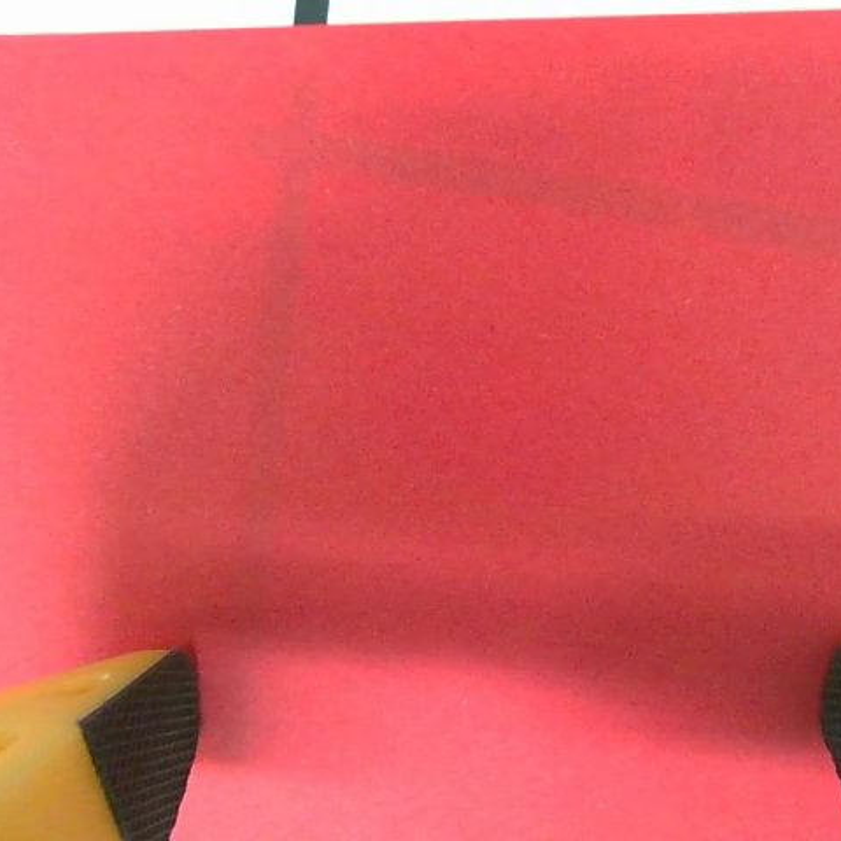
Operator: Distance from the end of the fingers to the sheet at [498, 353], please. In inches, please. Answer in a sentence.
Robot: The sheet at [498, 353] lies roughly 1.7 in from the fingertips.
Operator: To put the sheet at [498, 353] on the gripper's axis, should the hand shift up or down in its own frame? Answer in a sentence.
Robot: In the tool frame, the vertical direction toward the sheet at [498, 353] is up.
